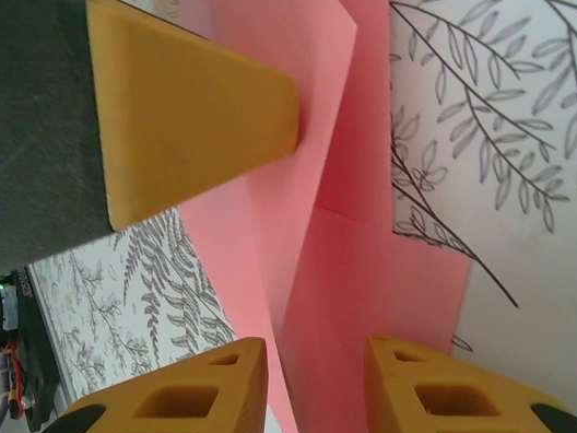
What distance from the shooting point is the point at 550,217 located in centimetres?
7.2

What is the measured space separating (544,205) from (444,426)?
0.041 meters

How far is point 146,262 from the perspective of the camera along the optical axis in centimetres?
19.5

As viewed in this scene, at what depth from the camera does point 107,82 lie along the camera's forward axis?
6.6cm

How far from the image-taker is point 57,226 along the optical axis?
0.073 m

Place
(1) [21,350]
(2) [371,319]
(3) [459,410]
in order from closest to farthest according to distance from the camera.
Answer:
1. (3) [459,410]
2. (2) [371,319]
3. (1) [21,350]

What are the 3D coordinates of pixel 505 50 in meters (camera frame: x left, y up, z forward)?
(-0.040, 0.030, 0.075)

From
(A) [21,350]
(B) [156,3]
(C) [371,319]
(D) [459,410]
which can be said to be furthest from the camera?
(A) [21,350]

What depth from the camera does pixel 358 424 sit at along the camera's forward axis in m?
0.106

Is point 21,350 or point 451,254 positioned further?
point 21,350

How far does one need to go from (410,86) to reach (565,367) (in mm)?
61

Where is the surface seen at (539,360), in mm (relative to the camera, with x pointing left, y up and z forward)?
(-45, -26, 75)

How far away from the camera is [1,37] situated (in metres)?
0.064

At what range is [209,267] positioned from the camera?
154 mm

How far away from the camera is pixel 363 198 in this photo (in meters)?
0.100

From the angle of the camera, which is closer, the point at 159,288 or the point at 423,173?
the point at 423,173

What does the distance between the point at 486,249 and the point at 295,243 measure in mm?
47

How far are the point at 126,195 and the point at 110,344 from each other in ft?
0.618

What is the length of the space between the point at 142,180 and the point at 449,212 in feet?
0.192

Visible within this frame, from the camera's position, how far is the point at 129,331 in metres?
0.213

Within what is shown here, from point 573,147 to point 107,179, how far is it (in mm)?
77

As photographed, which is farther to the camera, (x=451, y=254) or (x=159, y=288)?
(x=159, y=288)

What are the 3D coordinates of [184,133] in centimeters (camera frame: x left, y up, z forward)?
(1.8, 1.4, 7.3)
